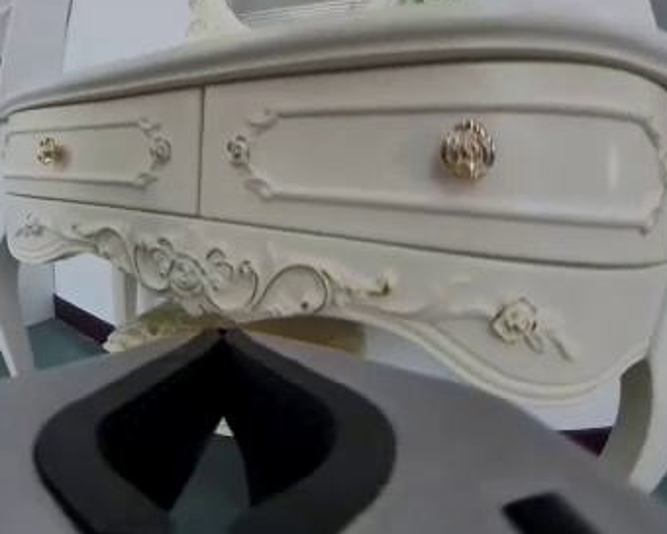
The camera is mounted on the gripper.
Looking at pixel (456, 197) and pixel (53, 185), what sits nearer the lens is pixel (456, 197).
The camera is separated from pixel (220, 28) by 50.5 cm.
The real-world distance between pixel (161, 69) and pixel (203, 240) is approximately 16.1 cm.
Out of pixel (40, 275) and pixel (203, 240), the one further from the camera is pixel (40, 275).
Pixel (161, 69) sits 18.7 cm from the camera.
Between pixel (40, 275) and pixel (456, 197), the distance is 133.0 cm.
The depth of pixel (108, 330) is 84.7 cm.
